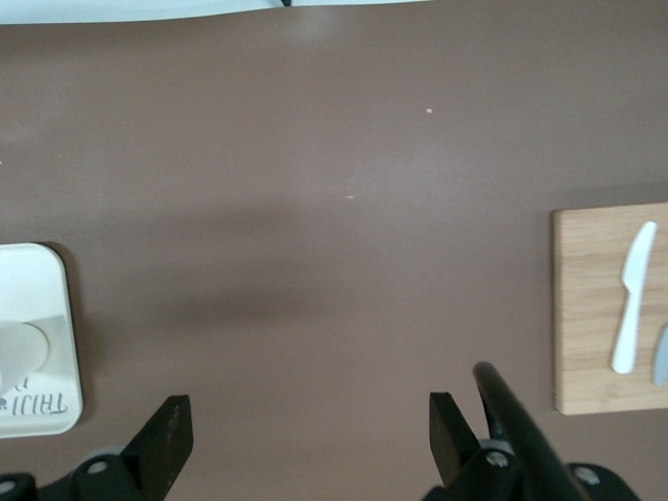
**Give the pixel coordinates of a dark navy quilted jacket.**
not in this picture

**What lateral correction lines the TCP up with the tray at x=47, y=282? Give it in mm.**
left: 308 millimetres

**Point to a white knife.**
x=630, y=297

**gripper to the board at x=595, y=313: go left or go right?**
right

